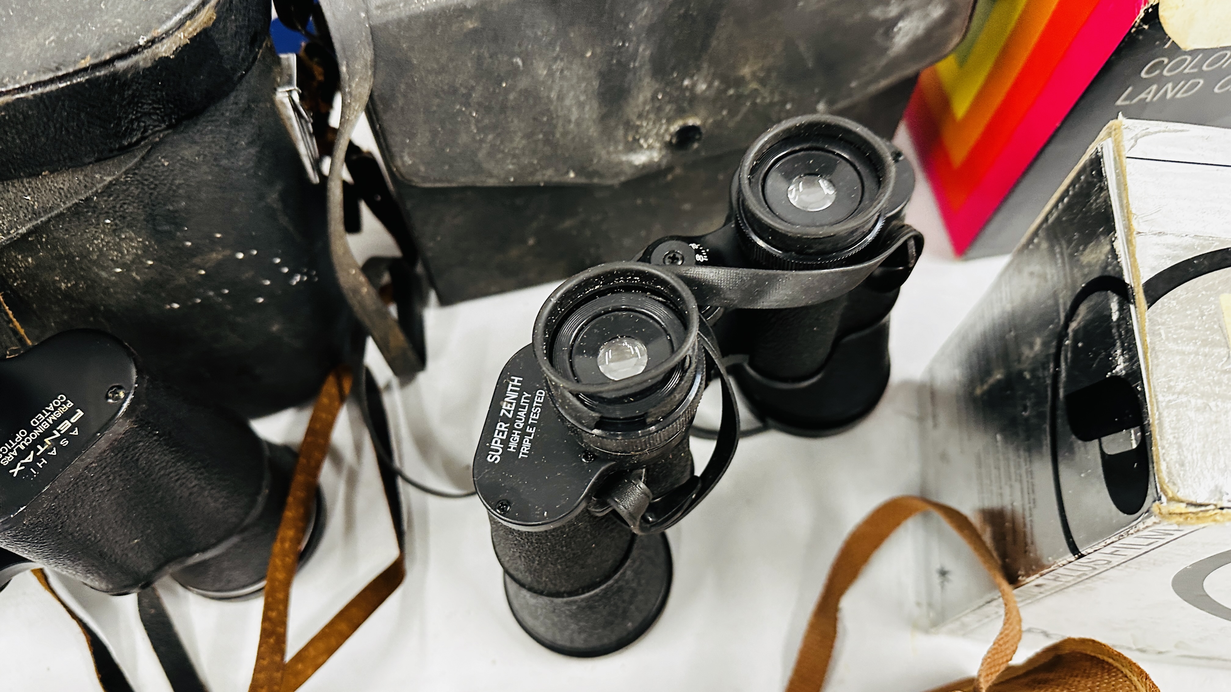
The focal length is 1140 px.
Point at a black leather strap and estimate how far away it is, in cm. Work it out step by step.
Position in the image: (793, 281)
Edge pixels: (695, 293), (916, 256)
Size in pixels = √((916 - 695)² + (293 - 256)²) = 224 px
True size ≈ 6.5 cm
Depth = focal length · true size / size in pixels = 1140 · 6.5 / 224 = 33.1 cm
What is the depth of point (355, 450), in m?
0.445
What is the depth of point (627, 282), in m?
0.308
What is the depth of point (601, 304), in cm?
30.7
